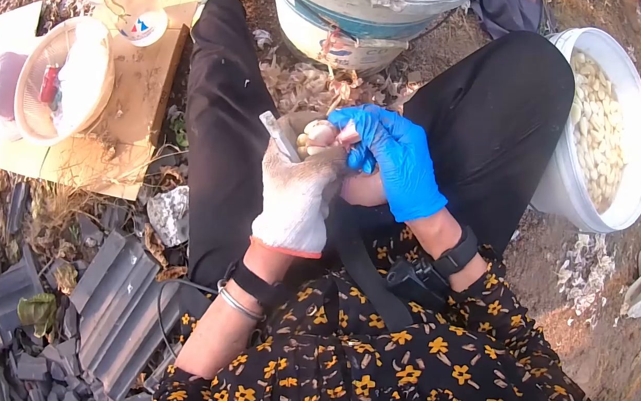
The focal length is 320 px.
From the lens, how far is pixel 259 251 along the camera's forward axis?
313mm

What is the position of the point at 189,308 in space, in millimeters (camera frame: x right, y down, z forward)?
(-172, 144, 378)

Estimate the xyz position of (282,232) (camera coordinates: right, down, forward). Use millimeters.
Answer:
(-36, 30, 295)

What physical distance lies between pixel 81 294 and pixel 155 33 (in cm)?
58.5

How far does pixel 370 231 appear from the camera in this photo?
0.371 m

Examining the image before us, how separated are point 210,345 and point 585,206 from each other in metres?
0.489

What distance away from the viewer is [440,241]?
292mm

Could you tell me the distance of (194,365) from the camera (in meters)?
0.289

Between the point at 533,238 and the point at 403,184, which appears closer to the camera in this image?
the point at 403,184

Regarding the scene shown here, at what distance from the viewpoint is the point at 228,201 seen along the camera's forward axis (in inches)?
16.41

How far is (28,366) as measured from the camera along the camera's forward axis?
1.417 feet

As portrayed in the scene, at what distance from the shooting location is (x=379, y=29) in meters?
0.380

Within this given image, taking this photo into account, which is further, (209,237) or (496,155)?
(209,237)

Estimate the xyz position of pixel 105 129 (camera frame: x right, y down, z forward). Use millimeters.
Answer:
(-467, -155, 563)

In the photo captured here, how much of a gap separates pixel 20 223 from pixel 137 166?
1.411 ft

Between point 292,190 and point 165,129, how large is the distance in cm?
44.3

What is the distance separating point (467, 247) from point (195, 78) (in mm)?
434

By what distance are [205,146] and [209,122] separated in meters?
0.036

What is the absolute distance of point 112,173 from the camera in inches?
21.06

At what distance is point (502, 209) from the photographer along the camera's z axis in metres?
0.319

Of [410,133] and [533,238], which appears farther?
[533,238]

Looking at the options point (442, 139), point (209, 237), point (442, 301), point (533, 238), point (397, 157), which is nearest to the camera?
point (397, 157)

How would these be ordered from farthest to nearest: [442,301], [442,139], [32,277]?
[32,277] > [442,139] > [442,301]
